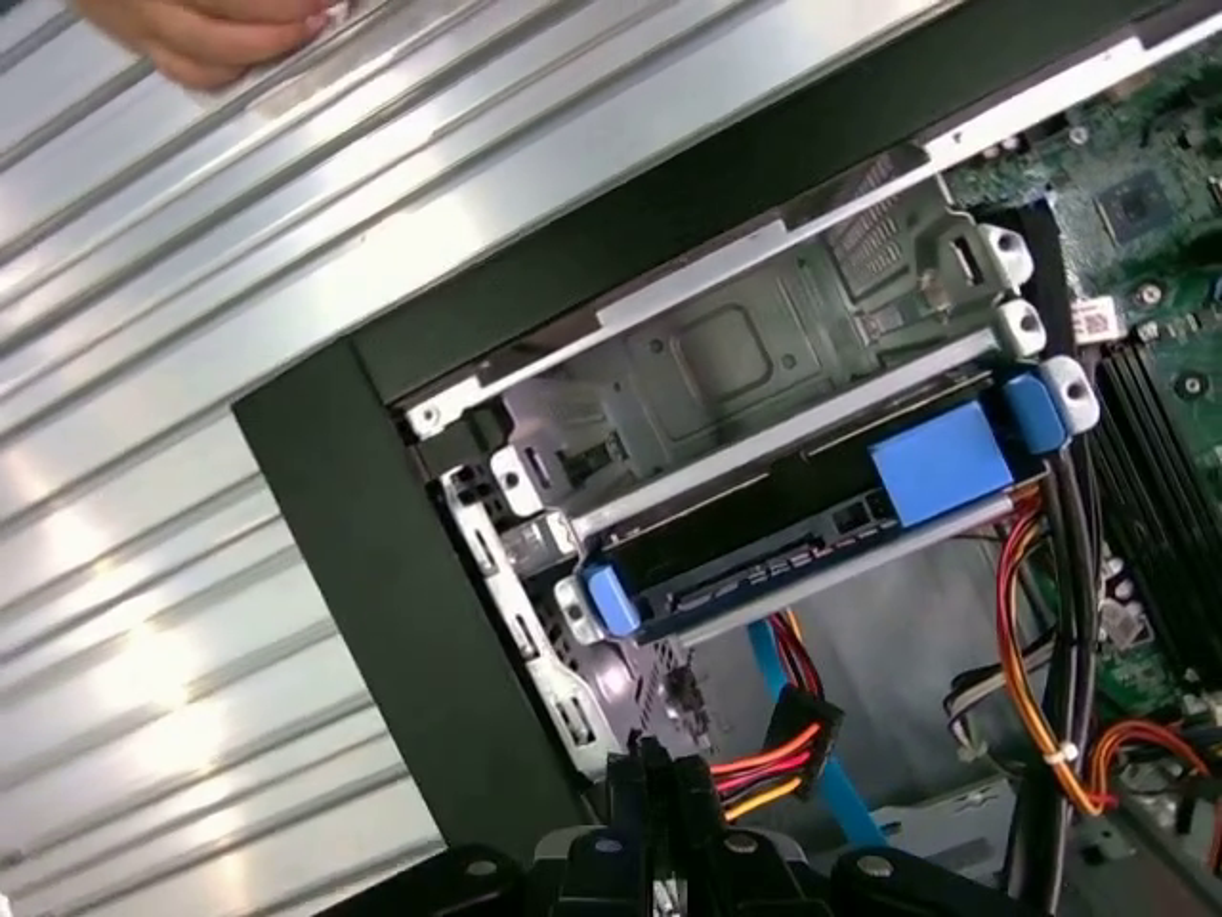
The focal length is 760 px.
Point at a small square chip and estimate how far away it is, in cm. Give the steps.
Location: (1135, 205)
Edge pixels: (1122, 183), (1146, 231)
Size in pixels = sqrt((1146 - 1122)**2 + (231 - 183)**2) = 54 px
Real size ~ 2.0 cm
Depth = focal length * real size / size in pixels = 760 * 2.0 / 54 = 28.1 cm
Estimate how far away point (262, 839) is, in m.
0.39
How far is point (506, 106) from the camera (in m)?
0.33
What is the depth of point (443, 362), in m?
0.17
